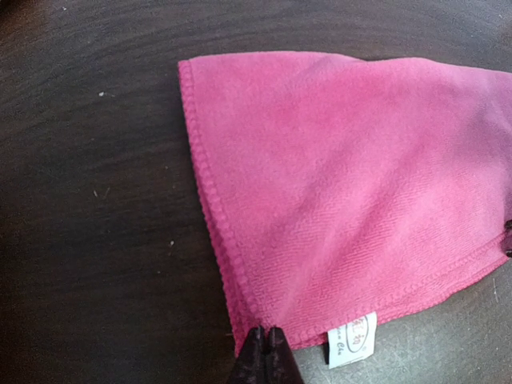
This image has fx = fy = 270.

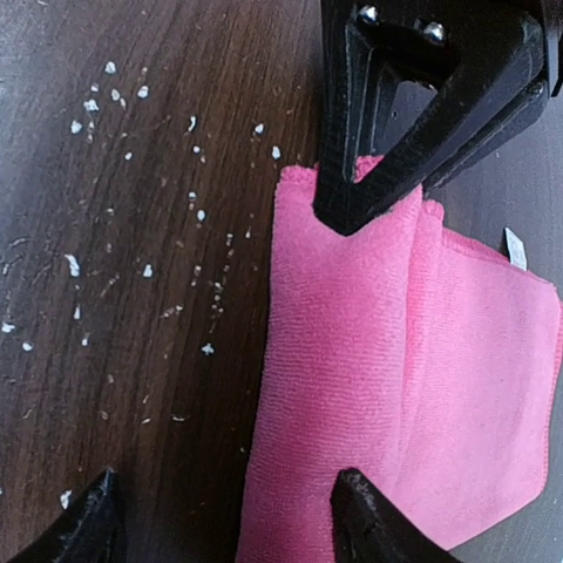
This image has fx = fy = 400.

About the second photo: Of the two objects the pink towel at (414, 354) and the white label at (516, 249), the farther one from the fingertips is the white label.
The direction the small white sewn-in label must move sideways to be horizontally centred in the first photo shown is left.
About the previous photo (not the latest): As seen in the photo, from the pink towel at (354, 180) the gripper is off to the left.
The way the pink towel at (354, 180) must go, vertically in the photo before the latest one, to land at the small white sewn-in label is down.
